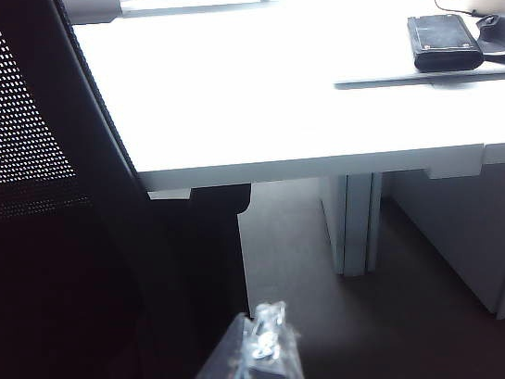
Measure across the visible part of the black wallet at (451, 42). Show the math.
True size ~ 8.3 cm
Edges: (412, 45), (475, 41)
Size in pixels = sqrt((475 - 412)**2 + (45 - 41)**2) = 63 px
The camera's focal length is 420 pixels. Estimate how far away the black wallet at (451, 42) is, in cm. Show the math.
Depth = focal length * true size / size in pixels = 420 * 8.3 / 63 = 55.3 cm
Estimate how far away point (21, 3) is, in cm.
27.2
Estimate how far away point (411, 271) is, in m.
1.392
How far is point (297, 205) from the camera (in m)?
1.733
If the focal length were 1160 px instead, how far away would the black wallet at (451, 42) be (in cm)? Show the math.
Depth = focal length * true size / size in pixels = 1160 * 8.3 / 63 = 152.8 cm
